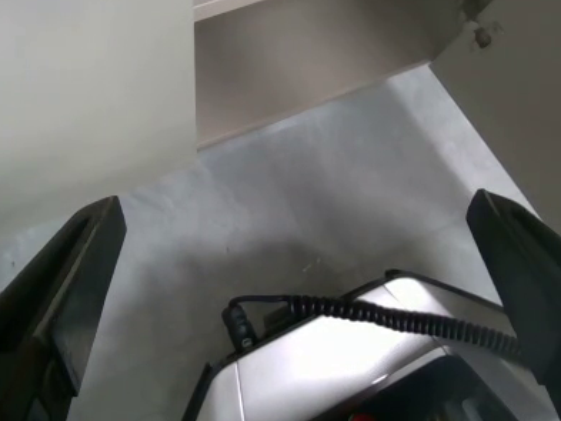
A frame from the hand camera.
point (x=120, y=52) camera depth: 31.7 centimetres
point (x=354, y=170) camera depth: 78.5 centimetres
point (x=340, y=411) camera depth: 47.4 centimetres
